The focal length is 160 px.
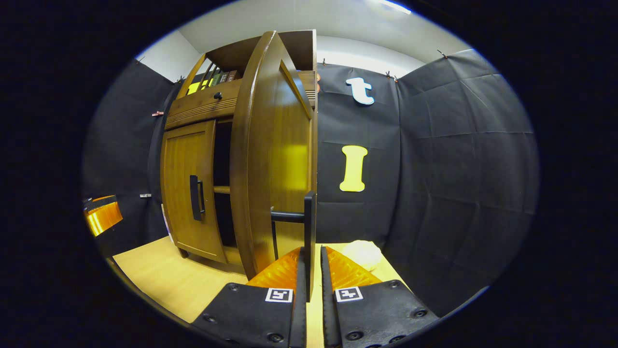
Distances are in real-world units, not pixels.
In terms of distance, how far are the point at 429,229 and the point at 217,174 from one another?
41.86 inches

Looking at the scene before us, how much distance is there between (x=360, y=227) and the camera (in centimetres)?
98.6

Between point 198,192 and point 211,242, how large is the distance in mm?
191

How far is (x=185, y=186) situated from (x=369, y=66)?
1573mm

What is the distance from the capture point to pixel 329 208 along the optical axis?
3.161ft

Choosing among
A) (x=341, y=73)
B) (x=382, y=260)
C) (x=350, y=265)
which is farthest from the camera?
(x=341, y=73)

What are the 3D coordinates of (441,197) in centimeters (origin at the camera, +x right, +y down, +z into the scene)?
(70.7, 12.1, 60.7)

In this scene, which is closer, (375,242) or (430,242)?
(430,242)

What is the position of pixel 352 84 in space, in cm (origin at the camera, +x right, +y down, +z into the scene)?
(29.9, -74.7, 88.6)

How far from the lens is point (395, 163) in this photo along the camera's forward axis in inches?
37.07

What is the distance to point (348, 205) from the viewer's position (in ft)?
3.170

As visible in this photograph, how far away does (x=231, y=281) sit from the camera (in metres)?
0.382

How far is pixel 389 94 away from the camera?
901mm

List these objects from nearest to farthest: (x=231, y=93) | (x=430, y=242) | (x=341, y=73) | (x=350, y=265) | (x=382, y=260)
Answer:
(x=350, y=265), (x=231, y=93), (x=382, y=260), (x=430, y=242), (x=341, y=73)

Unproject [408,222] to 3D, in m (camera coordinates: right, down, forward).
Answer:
(0.645, 0.333, 0.826)

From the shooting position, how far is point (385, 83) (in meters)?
0.901

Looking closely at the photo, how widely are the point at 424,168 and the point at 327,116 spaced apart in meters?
0.708

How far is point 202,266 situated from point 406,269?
1184mm

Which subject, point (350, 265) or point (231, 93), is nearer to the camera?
point (350, 265)

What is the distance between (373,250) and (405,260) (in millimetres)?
583

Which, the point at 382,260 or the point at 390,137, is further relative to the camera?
the point at 390,137

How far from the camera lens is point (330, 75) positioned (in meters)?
0.907

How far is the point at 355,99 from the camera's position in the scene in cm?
89.8
